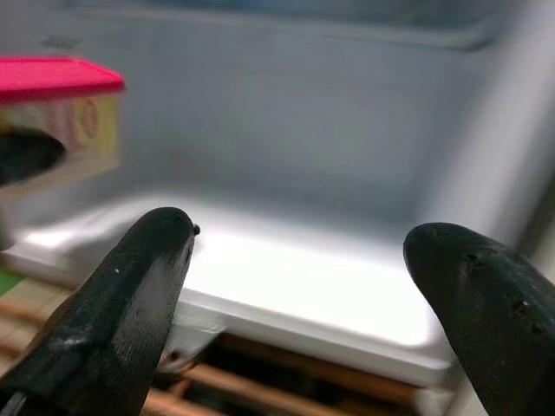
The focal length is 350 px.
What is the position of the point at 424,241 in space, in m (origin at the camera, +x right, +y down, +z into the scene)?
(0.039, 0.010, 0.092)

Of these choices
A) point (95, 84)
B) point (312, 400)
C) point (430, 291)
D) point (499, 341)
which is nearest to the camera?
point (499, 341)

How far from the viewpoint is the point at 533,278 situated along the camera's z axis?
0.07 metres

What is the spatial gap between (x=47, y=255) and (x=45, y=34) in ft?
0.56

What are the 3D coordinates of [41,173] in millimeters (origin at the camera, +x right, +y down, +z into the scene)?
(-119, -15, 177)

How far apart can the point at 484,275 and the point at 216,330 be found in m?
0.22

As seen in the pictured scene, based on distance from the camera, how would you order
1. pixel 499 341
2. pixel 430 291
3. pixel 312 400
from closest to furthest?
pixel 499 341 < pixel 430 291 < pixel 312 400

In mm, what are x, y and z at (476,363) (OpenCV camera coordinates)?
(43, 34, 74)

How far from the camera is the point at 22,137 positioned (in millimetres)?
167

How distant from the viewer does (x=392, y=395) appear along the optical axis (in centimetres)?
24.2

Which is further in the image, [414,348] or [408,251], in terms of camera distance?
[414,348]

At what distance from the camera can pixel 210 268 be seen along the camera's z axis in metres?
0.28

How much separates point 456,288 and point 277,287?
20.2 cm

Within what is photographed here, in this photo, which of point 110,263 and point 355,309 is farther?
point 355,309

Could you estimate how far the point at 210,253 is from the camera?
0.961 ft

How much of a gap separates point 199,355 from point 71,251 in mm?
136

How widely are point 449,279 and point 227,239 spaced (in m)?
0.24

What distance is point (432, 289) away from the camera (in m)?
0.09

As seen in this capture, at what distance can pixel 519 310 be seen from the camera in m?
0.06

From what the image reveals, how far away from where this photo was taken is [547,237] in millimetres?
218

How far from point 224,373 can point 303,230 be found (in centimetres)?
14.5

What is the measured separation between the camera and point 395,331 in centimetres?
24.8

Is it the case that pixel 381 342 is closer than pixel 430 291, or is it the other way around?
pixel 430 291
